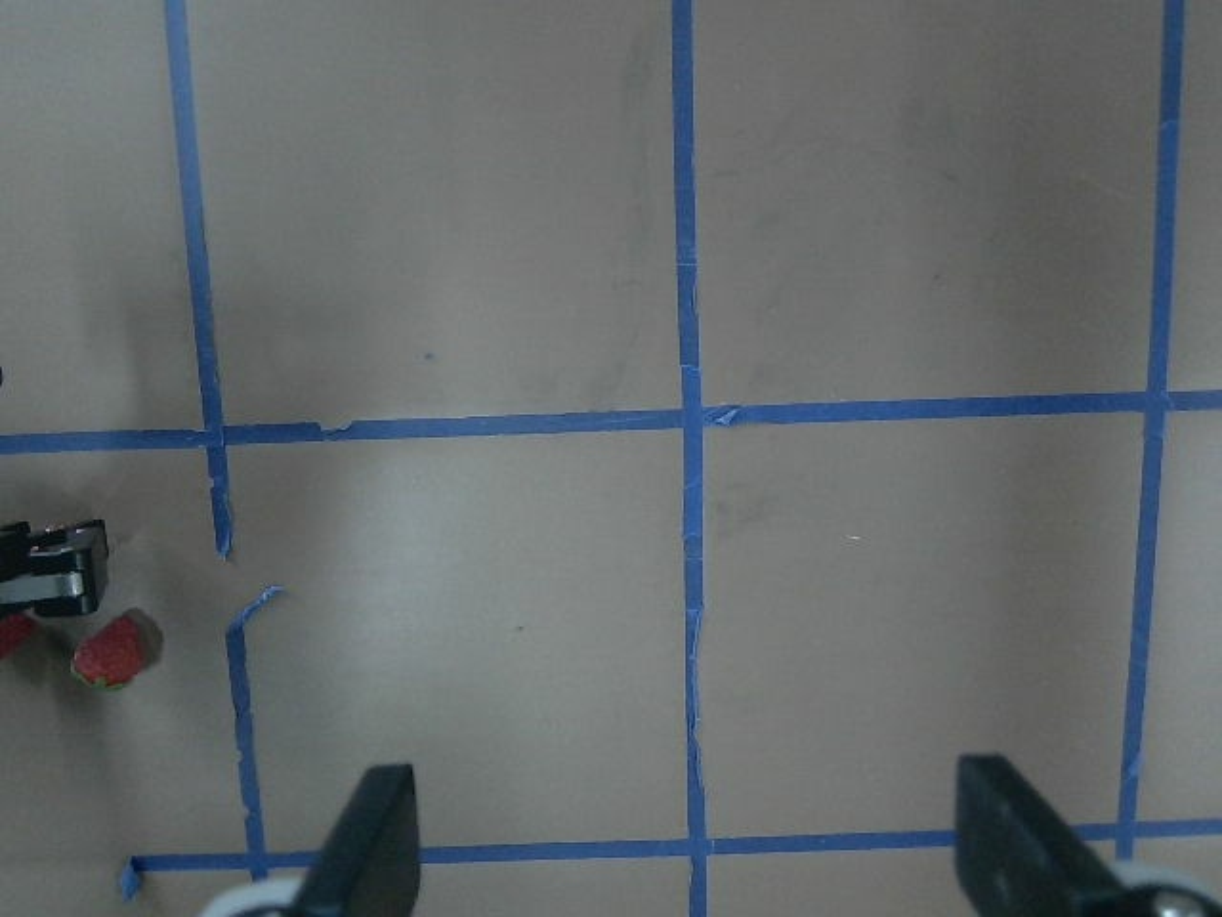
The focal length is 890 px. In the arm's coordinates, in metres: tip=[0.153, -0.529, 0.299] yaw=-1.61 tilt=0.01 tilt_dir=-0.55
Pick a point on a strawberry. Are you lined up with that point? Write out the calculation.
Strawberry: pixel (107, 660)
Spot straight below the gripper: (639, 519)
Error right in the picture ≈ -0.269 m
Error up in the picture ≈ -0.062 m
Picture right, in the arm's axes = (cos(yaw), sin(yaw)) = (cos(-1.61), sin(-1.61)) = (-0.039, -0.999)
Picture up, in the arm's axes = (-sin(yaw), cos(yaw)) = (0.999, -0.039)
Move = error right × picture right + error up × picture up = -0.269 × (-0.039, -0.999) + (-0.062) × (0.999, -0.039) = (-0.051, 0.271) m
Target = tip + move = (0.153, -0.529) + (-0.051, 0.271) = (0.102, -0.258) m
Length of the move = √((-0.051)² + 0.271²) = 0.276 m
Lined up (within 0.02 m)? 0.276 ≥ 0.02, so no
